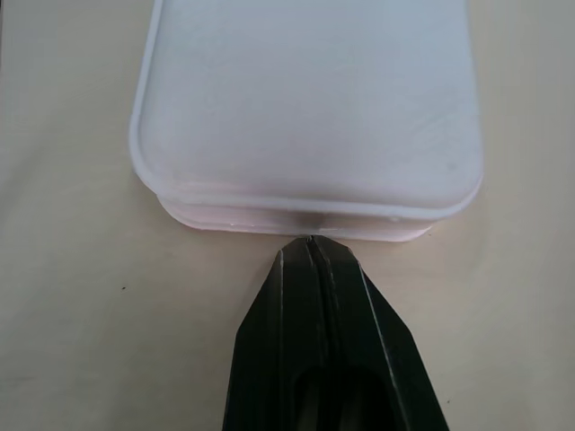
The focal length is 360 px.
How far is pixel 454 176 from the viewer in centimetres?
8.7

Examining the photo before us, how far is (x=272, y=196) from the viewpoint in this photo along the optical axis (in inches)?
3.28

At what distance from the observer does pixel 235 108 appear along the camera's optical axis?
8.8 cm

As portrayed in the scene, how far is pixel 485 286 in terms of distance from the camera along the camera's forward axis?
0.101 meters

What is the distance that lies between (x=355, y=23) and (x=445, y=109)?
0.035 m

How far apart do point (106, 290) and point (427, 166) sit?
9.1 cm

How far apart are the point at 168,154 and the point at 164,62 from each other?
0.027m

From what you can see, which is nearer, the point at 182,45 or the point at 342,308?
the point at 342,308

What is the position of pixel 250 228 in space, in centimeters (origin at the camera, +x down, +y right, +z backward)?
(0.4, -0.9, -9.7)

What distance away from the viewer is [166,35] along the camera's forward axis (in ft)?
0.307

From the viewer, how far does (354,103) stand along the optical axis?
0.091 meters

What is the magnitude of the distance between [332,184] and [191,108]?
0.040m

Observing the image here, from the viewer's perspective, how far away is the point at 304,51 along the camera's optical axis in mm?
95

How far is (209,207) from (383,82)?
0.185 feet

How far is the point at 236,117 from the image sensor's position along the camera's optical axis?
3.44 inches

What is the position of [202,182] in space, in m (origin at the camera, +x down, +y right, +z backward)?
(-0.008, -0.019, -0.082)

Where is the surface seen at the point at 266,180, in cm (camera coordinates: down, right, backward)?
(-0.8, -0.4, -8.3)

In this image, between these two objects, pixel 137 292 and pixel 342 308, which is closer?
pixel 342 308

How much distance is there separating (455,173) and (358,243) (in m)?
0.032

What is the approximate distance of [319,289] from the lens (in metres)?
0.066
